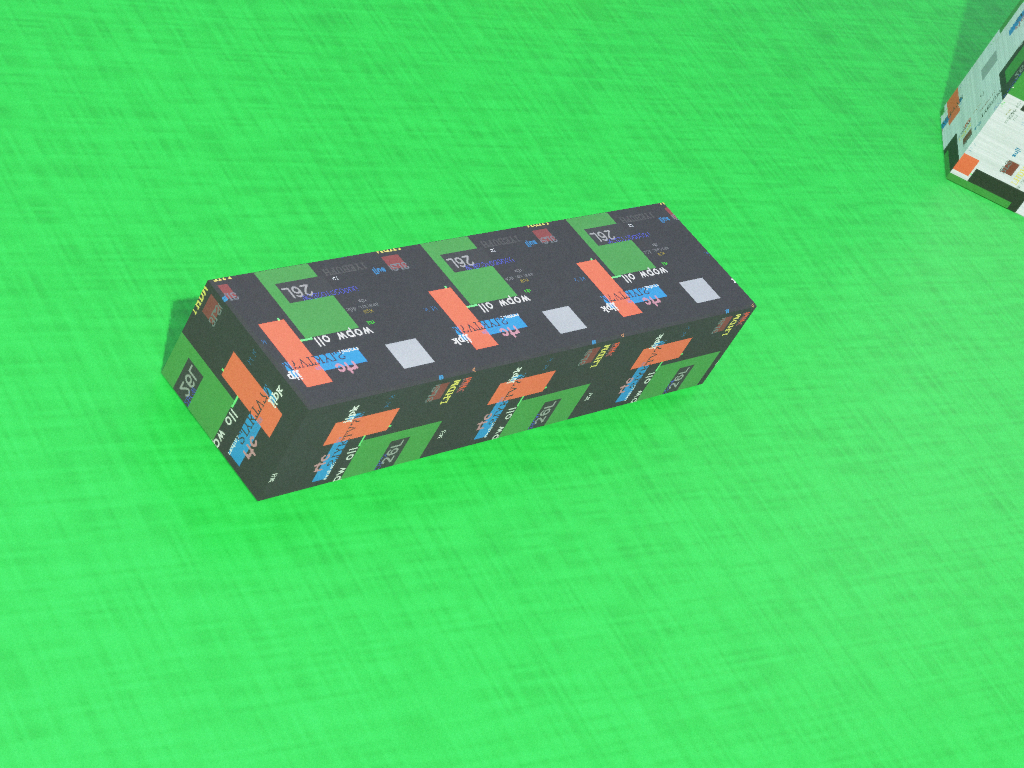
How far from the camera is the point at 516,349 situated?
64.7 centimetres

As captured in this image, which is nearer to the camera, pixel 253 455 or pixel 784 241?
pixel 253 455

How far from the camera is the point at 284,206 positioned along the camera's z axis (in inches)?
28.00

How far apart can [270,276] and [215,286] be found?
0.019 metres

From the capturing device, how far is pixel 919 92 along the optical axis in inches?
38.50

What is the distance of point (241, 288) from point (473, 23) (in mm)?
266

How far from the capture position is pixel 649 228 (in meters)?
0.726

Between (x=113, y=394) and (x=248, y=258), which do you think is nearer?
(x=113, y=394)

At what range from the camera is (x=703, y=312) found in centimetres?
70.5

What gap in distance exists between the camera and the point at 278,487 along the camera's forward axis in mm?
610

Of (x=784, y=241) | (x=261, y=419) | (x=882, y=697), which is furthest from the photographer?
(x=784, y=241)

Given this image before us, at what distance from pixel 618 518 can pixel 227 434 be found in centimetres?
12.6

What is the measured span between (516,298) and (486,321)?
1.9cm

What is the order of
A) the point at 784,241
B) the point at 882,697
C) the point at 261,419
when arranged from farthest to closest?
the point at 784,241 > the point at 882,697 > the point at 261,419

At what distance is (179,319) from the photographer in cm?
64.9

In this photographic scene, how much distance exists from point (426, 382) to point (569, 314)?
69 millimetres

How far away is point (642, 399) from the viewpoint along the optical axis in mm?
722

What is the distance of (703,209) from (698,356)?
115 millimetres

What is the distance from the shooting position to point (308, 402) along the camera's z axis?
1.933 feet

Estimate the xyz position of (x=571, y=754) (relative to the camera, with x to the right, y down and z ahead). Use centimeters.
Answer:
(1.5, 9.6, 59.5)

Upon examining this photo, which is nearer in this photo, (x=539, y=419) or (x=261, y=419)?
(x=261, y=419)

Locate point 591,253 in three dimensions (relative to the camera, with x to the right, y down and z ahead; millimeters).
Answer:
(24, -40, 700)

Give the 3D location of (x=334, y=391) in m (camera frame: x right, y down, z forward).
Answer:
(-0.046, 0.002, 0.597)
